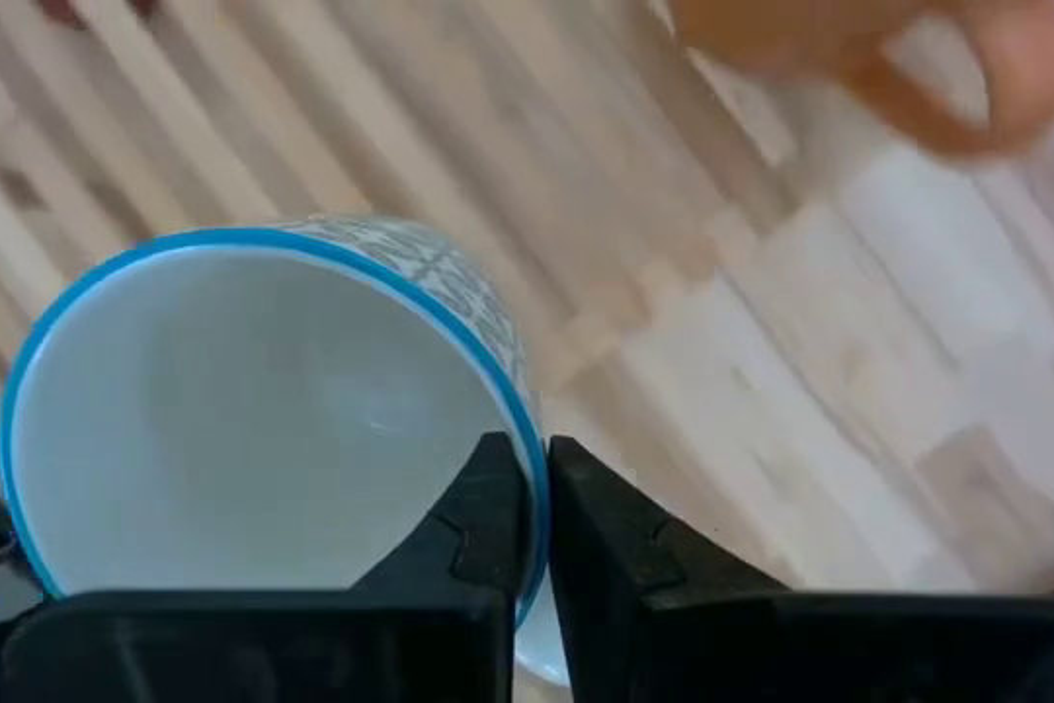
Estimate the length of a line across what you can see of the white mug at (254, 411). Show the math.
Real size ≈ 8.5 cm
Endpoints: (14, 370), (543, 462)
Size in pixels = √((543 - 14)² + (462 - 370)²) = 537 px
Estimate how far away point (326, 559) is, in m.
0.136
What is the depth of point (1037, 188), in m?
0.342
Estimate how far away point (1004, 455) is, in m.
0.360
